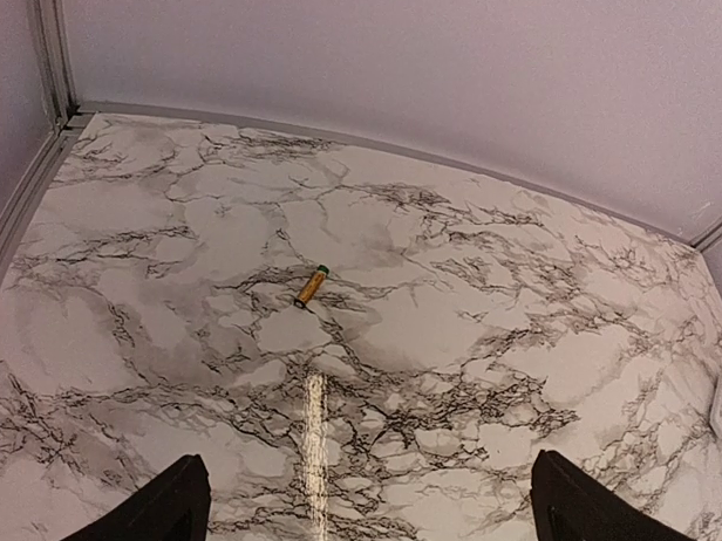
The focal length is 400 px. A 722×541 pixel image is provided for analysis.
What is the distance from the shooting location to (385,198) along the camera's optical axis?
1.371ft

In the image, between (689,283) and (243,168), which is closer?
(243,168)

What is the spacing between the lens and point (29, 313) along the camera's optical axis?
243 mm

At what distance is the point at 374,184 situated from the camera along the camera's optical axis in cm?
42.6

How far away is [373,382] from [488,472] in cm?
12.4

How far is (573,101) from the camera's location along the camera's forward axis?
1.429 feet

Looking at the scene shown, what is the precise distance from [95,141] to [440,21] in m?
0.397

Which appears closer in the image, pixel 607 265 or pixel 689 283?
pixel 607 265

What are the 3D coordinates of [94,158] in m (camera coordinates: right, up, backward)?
(-0.280, 0.118, -0.340)

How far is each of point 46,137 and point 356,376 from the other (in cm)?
46.1

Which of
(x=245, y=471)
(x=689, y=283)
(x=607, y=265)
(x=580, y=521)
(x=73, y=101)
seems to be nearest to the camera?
(x=580, y=521)

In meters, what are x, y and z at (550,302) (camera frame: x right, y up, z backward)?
(0.212, -0.036, -0.409)

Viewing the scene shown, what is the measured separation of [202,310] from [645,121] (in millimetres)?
614

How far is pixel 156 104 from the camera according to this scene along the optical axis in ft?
1.386

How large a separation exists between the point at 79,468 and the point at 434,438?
0.877ft

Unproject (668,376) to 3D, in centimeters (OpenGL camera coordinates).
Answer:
(41.4, -14.1, -40.8)

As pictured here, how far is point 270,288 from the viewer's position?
322 millimetres

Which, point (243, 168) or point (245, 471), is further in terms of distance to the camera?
point (243, 168)

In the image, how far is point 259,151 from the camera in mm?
406

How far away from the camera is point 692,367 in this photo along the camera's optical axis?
17.12 inches

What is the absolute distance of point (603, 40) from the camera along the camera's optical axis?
35.8 centimetres

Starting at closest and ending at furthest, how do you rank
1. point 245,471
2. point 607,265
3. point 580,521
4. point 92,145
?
point 580,521 → point 245,471 → point 92,145 → point 607,265

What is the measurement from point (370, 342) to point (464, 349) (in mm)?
89
